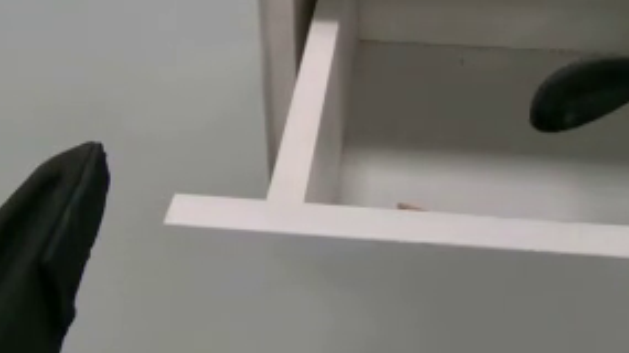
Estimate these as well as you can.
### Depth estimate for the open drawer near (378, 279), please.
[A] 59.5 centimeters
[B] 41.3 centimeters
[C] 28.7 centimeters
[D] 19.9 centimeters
C

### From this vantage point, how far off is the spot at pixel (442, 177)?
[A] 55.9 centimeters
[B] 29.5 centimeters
A

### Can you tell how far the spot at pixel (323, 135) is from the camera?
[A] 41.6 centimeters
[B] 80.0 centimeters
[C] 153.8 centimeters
A

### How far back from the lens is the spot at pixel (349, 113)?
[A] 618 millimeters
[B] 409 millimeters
A

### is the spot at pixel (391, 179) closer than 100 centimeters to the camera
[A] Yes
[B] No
A

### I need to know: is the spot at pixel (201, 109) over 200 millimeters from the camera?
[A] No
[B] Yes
B

